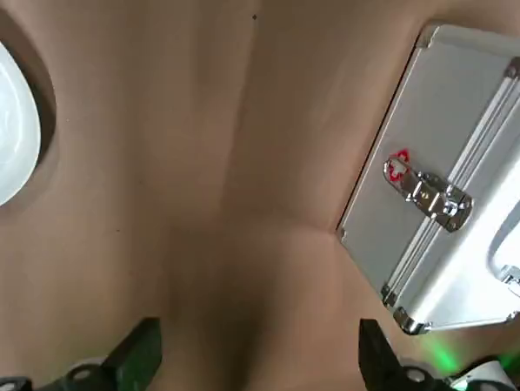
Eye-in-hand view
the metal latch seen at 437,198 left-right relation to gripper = right
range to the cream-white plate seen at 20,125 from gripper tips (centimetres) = 23.1
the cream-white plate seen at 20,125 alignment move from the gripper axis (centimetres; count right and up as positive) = -18.2, 10.3
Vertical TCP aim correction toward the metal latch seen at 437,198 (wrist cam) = up
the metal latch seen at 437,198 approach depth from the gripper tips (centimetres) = 12.5
